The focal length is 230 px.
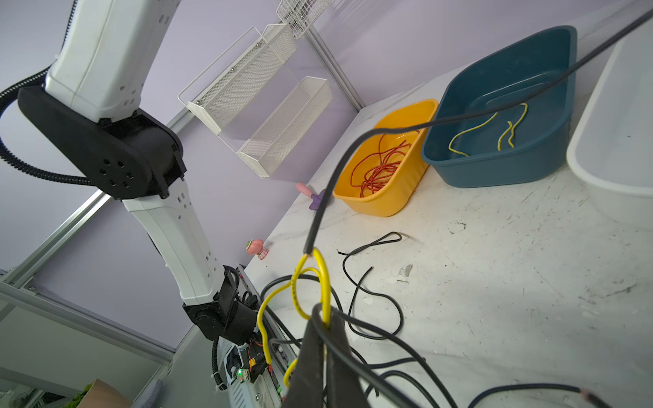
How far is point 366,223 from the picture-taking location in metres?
0.45

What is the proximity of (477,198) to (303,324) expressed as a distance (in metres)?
0.33

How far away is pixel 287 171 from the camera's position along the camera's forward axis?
2.673 feet

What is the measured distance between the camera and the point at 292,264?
1.753 feet

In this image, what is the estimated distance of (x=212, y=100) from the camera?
0.54 m

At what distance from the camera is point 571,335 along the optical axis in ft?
0.60

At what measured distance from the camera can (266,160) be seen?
2.046 feet

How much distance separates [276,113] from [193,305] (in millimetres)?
568

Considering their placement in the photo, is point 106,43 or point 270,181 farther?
point 270,181

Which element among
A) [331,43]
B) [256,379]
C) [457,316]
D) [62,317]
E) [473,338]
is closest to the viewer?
[473,338]

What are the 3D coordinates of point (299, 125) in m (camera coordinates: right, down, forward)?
(-0.068, -0.197, 0.673)

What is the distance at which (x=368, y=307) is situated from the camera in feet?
1.07

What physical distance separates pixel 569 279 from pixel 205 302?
0.45 m

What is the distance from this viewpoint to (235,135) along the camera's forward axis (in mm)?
716

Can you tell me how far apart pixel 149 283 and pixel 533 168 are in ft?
2.79

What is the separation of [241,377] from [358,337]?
8.90 inches

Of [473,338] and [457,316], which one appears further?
[457,316]

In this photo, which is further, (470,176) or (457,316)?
(470,176)

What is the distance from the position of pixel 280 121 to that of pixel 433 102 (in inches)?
18.92

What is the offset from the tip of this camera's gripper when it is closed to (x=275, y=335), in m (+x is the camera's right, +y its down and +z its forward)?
(-0.087, 0.190, 0.332)

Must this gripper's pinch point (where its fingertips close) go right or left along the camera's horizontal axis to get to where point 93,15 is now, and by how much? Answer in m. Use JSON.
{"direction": "left", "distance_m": 0.193}

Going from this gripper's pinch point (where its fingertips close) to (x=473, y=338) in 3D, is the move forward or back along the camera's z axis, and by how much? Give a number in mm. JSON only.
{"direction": "forward", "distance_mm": 131}

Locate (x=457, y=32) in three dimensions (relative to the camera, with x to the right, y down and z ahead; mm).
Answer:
(331, -378, 560)

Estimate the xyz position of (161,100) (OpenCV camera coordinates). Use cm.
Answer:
(-43.4, -24.4, 61.5)

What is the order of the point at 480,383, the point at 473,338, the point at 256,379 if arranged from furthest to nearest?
the point at 256,379 → the point at 473,338 → the point at 480,383

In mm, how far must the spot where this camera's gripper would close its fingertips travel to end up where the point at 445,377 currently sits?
207

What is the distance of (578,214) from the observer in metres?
0.23
